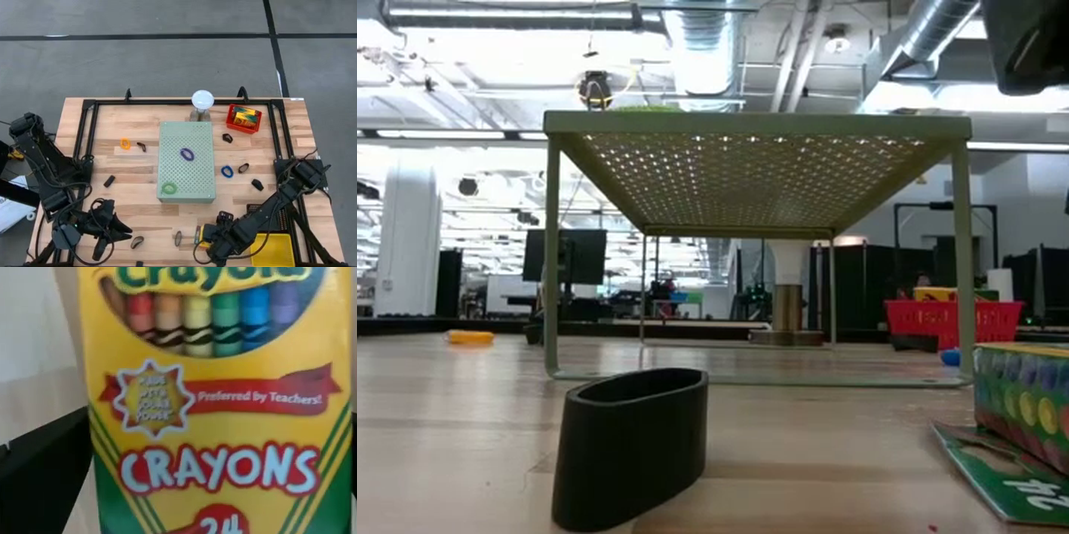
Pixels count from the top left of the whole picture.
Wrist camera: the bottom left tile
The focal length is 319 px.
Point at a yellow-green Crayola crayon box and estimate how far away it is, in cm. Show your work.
Pixel: (218, 374)
Endpoints: (85, 364), (350, 364)
Span in the image = 350 - 85 = 265 px
Actual span ≈ 6.5 cm
Depth = focal length × actual span / span in the image = 319 × 6.5 / 265 = 7.8 cm
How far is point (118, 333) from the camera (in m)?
0.079
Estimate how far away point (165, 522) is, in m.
0.081
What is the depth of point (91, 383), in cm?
8.2
